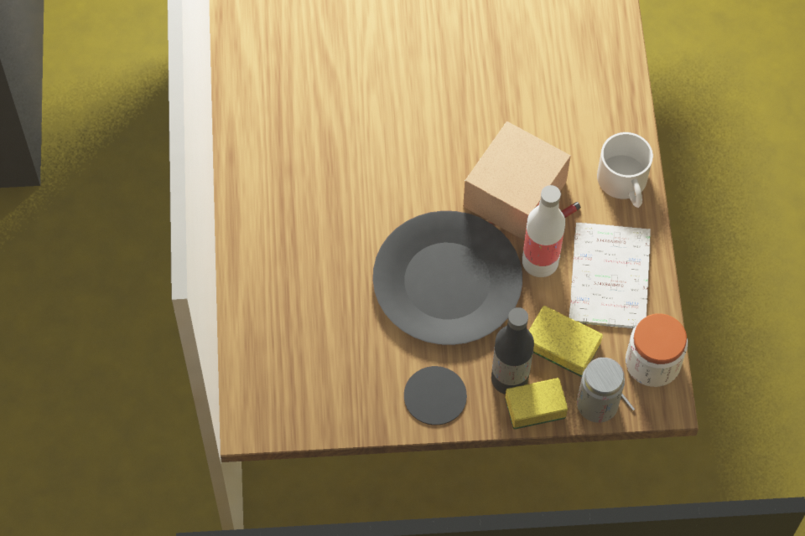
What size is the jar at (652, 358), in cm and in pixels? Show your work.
Physical span ≈ 12.1 cm
Edge pixels: (644, 384), (668, 315)
Span in the image = √((668 − 644)² + (384 − 315)²) = 73 px
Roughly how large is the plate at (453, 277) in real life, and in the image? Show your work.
Physical span ≈ 24.3 cm
Edge pixels: (373, 272), (522, 282)
Span in the image = √((522 − 373)² + (282 − 272)²) = 149 px
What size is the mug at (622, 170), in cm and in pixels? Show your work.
Physical span ≈ 11.0 cm
Edge pixels: (616, 197), (632, 133)
Span in the image = √((632 − 616)² + (197 − 133)²) = 66 px
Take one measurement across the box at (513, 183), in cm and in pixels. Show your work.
Physical span ≈ 15.6 cm
Edge pixels: (493, 222), (538, 139)
Span in the image = √((538 − 493)² + (222 − 139)²) = 94 px
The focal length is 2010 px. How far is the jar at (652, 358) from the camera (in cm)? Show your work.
Depth = focal length × physical span ÷ span in the image = 2010 × 12.1 ÷ 73 = 333.2 cm
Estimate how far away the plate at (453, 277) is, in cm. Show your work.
Depth = focal length × physical span ÷ span in the image = 2010 × 24.3 ÷ 149 = 327.8 cm
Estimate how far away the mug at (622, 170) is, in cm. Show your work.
Depth = focal length × physical span ÷ span in the image = 2010 × 11.0 ÷ 66 = 335.0 cm
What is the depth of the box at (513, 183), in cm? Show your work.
Depth = focal length × physical span ÷ span in the image = 2010 × 15.6 ÷ 94 = 333.6 cm
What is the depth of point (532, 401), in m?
3.156
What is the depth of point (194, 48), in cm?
303.9
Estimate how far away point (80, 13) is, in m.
4.261
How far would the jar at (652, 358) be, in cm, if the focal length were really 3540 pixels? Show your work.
Depth = focal length × physical span ÷ span in the image = 3540 × 12.1 ÷ 73 = 586.8 cm
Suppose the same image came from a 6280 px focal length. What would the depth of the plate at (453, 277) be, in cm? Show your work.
Depth = focal length × physical span ÷ span in the image = 6280 × 24.3 ÷ 149 = 1024.2 cm
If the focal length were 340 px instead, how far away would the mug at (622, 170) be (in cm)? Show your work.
Depth = focal length × physical span ÷ span in the image = 340 × 11.0 ÷ 66 = 56.7 cm
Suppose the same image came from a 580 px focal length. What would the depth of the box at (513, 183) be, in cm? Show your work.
Depth = focal length × physical span ÷ span in the image = 580 × 15.6 ÷ 94 = 96.3 cm
